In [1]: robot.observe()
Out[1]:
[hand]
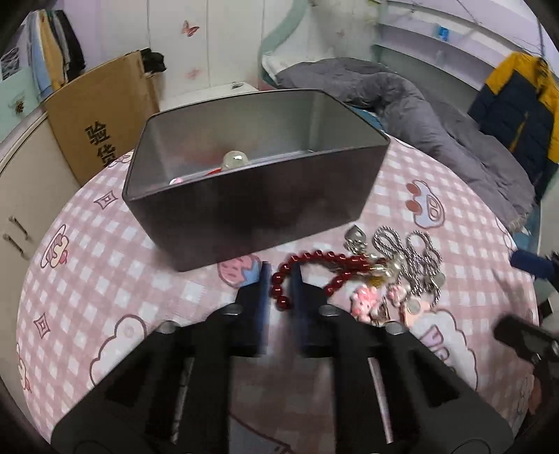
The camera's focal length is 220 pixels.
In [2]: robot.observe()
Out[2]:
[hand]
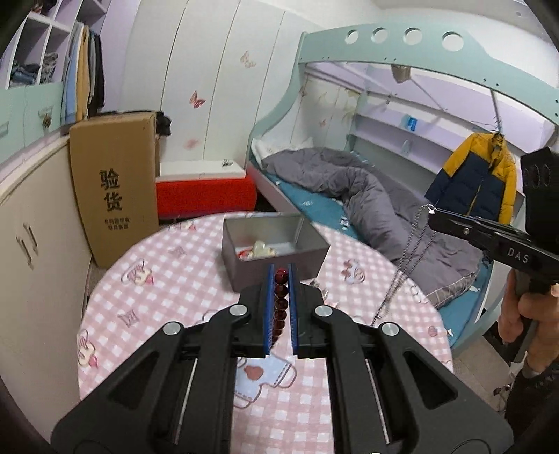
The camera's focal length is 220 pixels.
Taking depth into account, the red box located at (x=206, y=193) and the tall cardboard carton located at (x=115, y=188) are 70.0 cm apart.
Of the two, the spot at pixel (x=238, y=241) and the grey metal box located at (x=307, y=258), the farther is the spot at pixel (x=238, y=241).
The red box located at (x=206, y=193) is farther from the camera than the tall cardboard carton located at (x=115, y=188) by 64.7 cm.
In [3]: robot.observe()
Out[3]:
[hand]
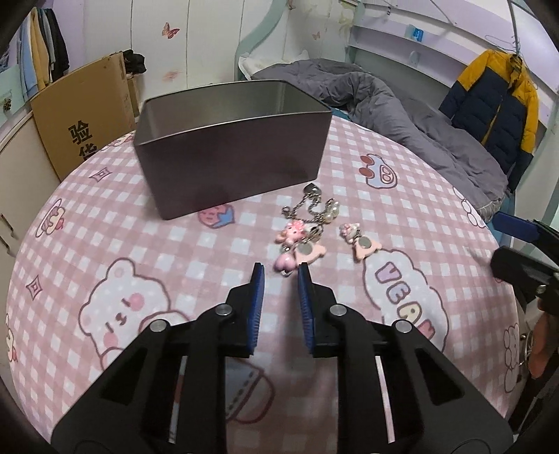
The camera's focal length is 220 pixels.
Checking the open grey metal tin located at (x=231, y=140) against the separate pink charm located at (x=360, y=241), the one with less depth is the open grey metal tin.
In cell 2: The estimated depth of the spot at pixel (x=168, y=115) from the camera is 132.6 cm.
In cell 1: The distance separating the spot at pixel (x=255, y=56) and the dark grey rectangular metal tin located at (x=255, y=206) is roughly 165.6 cm.
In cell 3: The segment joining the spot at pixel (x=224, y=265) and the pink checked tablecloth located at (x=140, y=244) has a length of 6.7 cm.
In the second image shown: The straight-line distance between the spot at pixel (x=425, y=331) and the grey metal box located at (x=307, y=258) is 24.7 cm.
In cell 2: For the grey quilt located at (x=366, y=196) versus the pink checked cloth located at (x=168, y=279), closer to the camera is the pink checked cloth.
